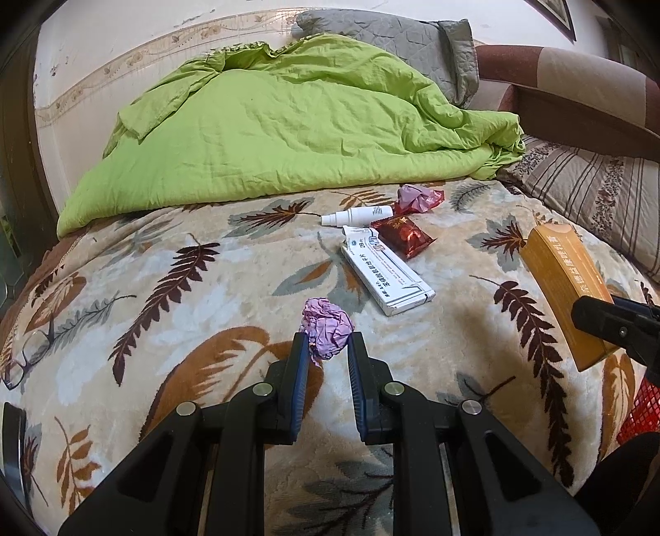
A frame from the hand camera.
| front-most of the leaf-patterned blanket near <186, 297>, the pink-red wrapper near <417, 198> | the leaf-patterned blanket |
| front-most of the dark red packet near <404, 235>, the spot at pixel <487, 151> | the dark red packet near <404, 235> |
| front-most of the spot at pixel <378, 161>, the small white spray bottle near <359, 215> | the small white spray bottle near <359, 215> |
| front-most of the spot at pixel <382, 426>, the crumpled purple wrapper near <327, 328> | the spot at pixel <382, 426> |
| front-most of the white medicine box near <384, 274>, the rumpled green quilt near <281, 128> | the white medicine box |
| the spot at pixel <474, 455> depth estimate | 0.045 metres |
